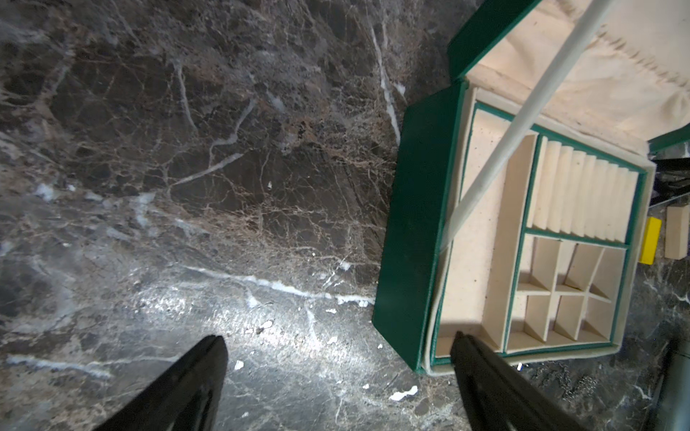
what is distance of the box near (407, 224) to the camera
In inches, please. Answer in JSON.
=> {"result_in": 6.9}
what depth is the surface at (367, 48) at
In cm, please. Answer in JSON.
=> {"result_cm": 18.1}
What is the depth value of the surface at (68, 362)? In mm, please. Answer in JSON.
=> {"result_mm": 137}
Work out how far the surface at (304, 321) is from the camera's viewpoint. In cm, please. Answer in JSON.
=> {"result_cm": 18.3}
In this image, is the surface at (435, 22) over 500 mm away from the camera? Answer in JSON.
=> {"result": false}
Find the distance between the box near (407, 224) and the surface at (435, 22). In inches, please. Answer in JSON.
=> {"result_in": 6.3}
